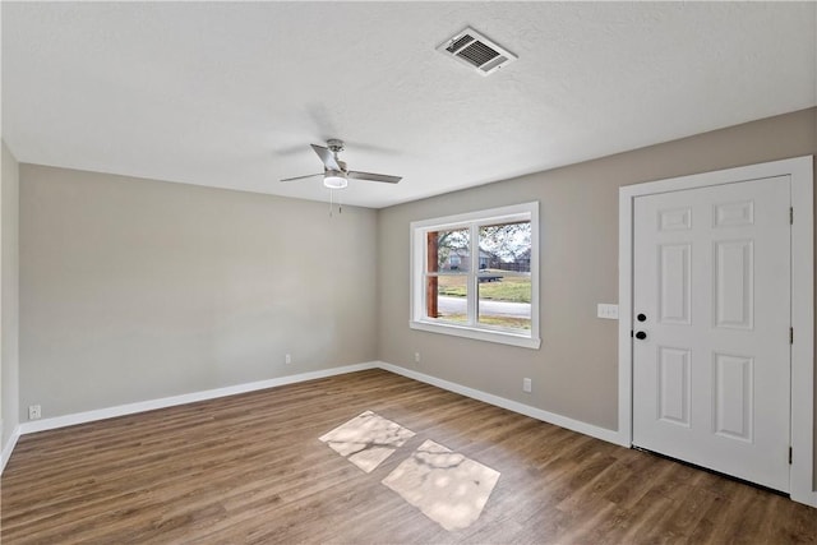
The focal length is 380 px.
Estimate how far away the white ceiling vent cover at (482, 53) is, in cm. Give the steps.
Edge pixels: (437, 48), (517, 58)
Physical size: about 37.9 cm
Size in the image = sqrt((517 - 437)^2 + (58 - 48)^2) = 81 px
Depth = focal length * physical size / size in the image = 380 * 37.9 / 81 = 177.8 cm
